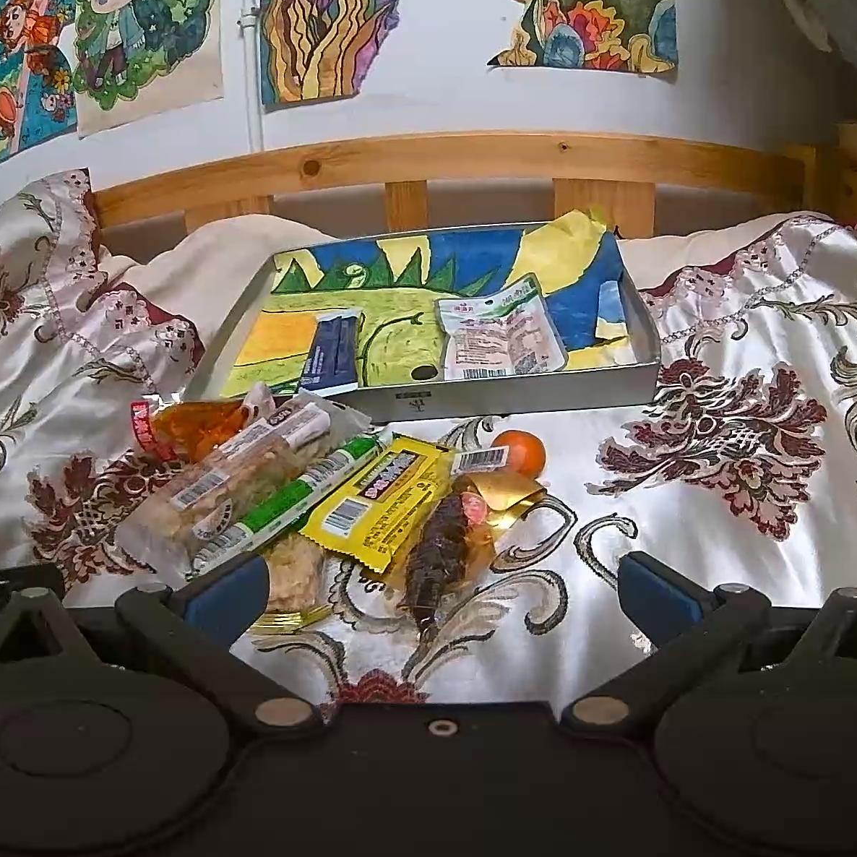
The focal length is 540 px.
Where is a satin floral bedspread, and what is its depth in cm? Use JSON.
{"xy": [808, 451], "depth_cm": 25.1}
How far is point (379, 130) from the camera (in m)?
0.58
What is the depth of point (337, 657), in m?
0.20
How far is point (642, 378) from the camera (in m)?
0.33
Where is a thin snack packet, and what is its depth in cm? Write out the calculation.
Pixel: (503, 333)
Opposite edges: (446, 333), (551, 321)
Span in the image = √((551 - 446)² + (333 - 321)²) = 106 px
True span ≈ 8.1 cm
Distance = focal length · true span / span in the image = 540 · 8.1 / 106 = 41.3 cm
